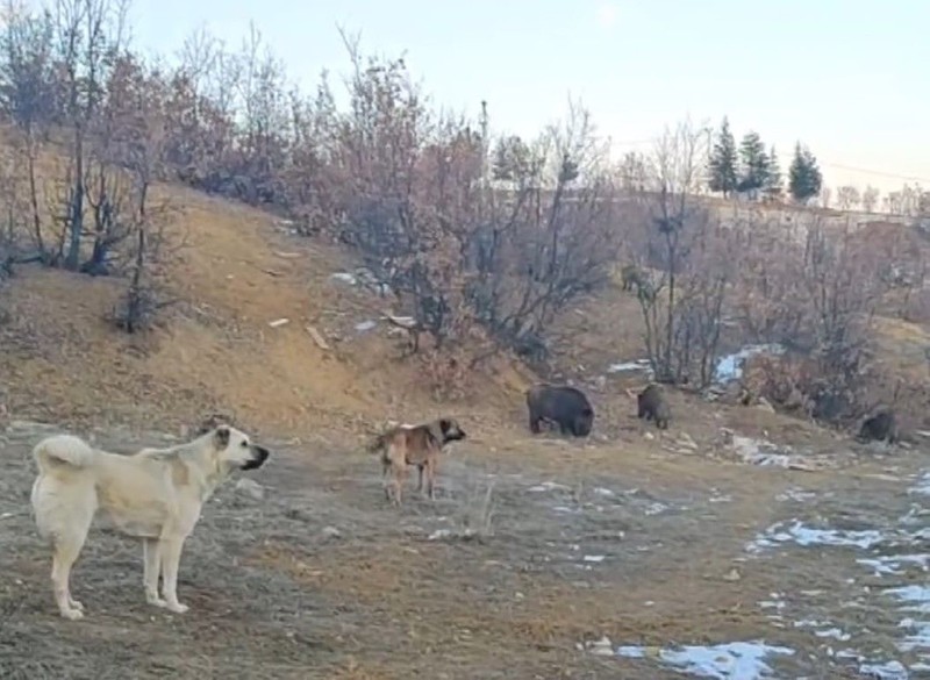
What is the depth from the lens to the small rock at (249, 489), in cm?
1099.2
